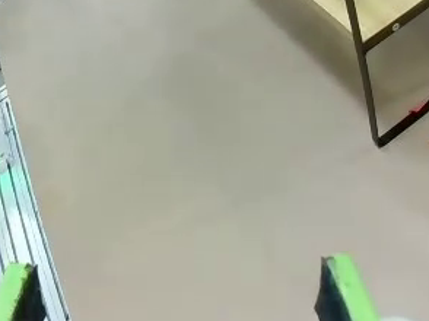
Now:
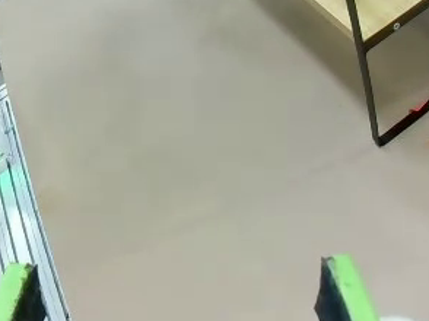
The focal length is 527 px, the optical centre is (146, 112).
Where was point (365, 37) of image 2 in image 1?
[364, 38]
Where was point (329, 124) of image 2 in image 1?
[328, 125]
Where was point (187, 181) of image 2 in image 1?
[187, 182]
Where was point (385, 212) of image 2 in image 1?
[385, 212]
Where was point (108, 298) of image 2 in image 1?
[108, 298]
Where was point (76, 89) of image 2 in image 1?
[76, 90]
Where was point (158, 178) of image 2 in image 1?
[158, 179]
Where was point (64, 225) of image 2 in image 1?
[64, 226]
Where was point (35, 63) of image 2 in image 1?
[35, 64]
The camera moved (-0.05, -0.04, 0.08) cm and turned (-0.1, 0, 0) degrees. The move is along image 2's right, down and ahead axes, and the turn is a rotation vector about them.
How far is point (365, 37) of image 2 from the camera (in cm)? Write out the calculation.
In image 1: (364, 38)
Lens distortion: too large to triangulate
Estimated depth ≈ 41.4 cm
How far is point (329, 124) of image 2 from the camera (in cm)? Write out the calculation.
In image 1: (328, 125)
Lens distortion: too large to triangulate
Estimated depth ≈ 57.0 cm
